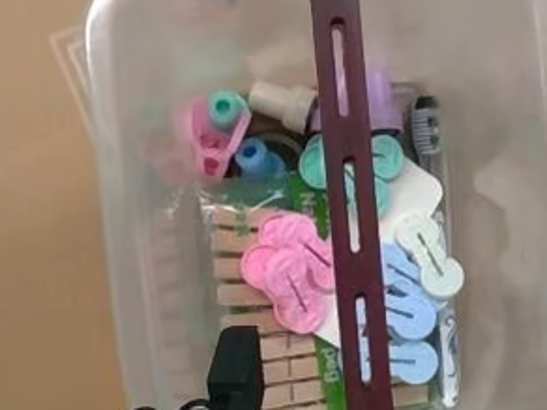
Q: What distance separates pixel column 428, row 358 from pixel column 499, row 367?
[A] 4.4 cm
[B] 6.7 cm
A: [B]
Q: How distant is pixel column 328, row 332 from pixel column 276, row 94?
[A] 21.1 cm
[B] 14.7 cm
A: [B]
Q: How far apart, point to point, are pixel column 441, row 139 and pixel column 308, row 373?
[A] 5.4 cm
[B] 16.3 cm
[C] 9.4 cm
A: [B]
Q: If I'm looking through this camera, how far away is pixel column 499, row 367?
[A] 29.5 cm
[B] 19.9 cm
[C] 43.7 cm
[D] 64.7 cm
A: [C]
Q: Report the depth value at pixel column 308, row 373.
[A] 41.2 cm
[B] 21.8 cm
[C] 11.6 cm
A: [A]
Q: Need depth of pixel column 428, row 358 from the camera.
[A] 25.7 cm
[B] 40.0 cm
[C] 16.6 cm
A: [B]
